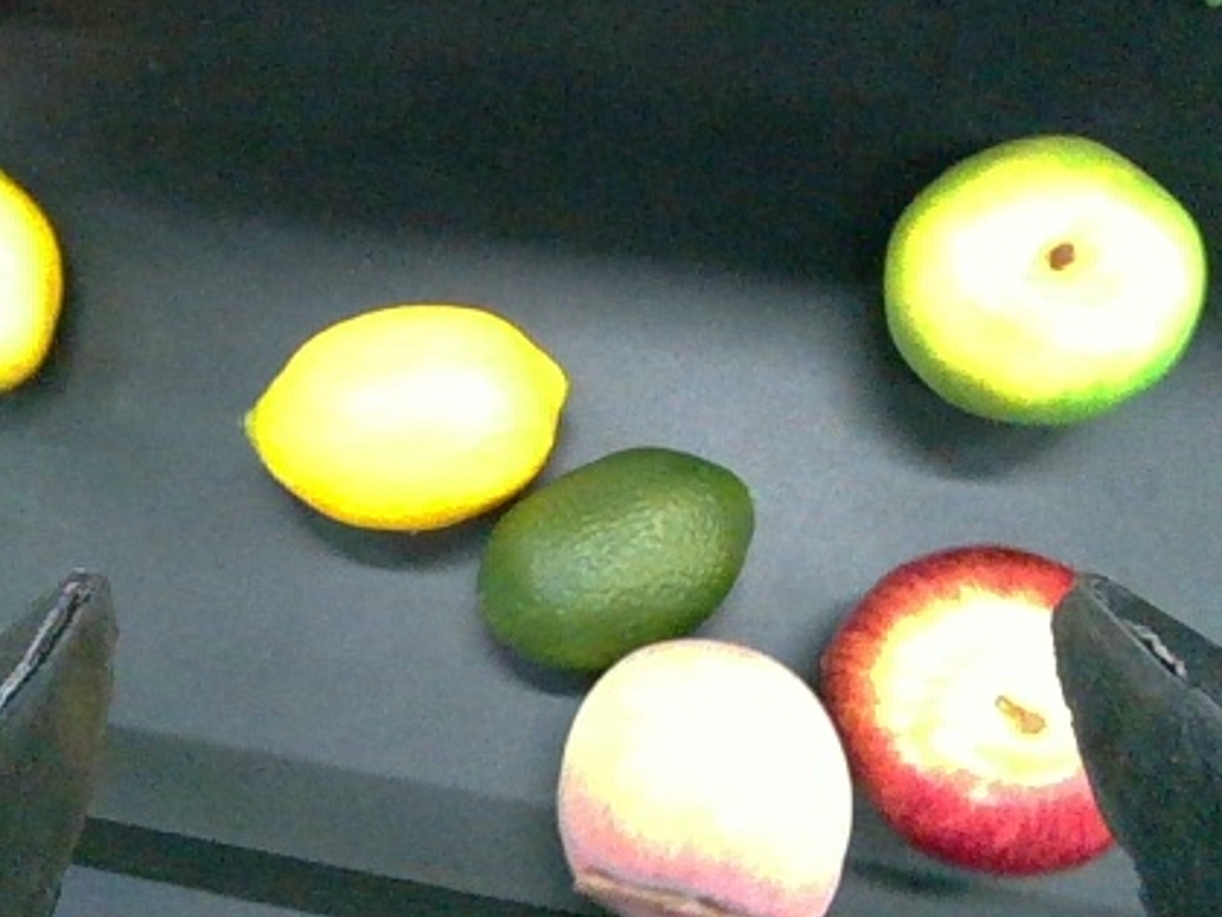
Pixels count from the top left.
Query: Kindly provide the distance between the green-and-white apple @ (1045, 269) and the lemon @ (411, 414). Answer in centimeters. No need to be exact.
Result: 17 centimeters
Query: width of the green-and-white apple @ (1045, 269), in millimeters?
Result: 78 millimeters
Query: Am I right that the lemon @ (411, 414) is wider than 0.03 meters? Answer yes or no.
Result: yes
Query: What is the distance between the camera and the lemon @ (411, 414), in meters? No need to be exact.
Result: 0.32 meters
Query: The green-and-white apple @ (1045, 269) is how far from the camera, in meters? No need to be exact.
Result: 0.31 meters
